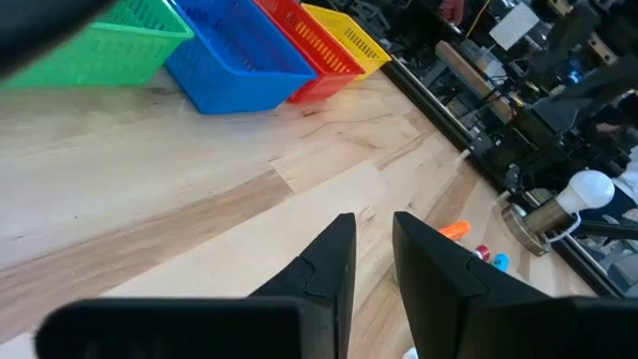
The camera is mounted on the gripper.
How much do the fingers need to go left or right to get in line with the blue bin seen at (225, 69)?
Left by 3.8 inches.
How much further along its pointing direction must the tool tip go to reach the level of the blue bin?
6.3 inches.
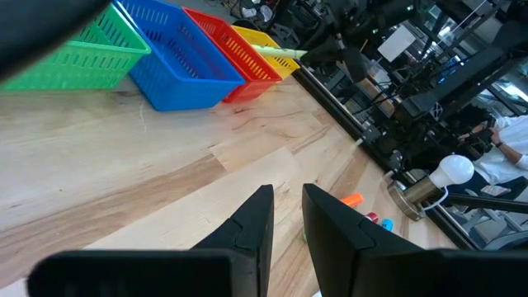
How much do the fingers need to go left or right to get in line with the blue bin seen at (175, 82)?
Left by 3.8 inches.
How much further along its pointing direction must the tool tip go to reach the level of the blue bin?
6.3 inches.
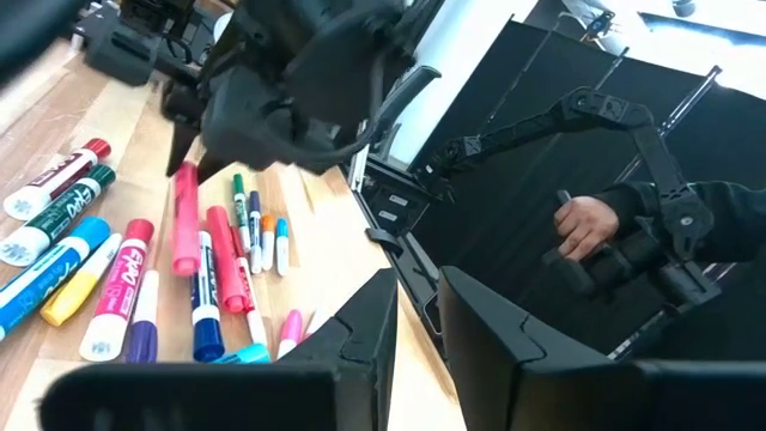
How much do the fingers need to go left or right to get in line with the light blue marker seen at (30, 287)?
Left by 7.8 inches.
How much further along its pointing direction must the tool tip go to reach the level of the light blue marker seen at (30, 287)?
3.2 inches.
